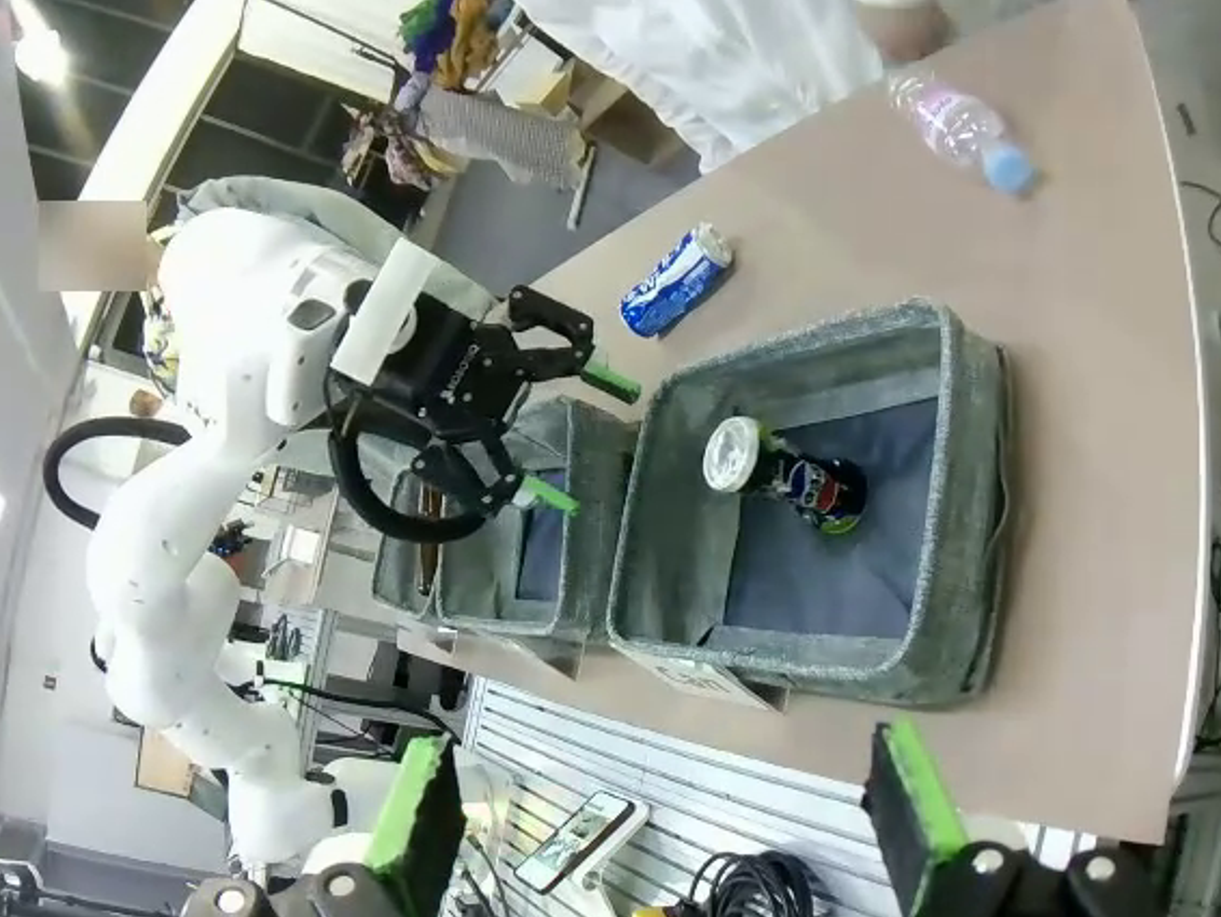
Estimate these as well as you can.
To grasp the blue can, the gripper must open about 2 inches.
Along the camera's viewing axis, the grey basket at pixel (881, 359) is 20 inches out.
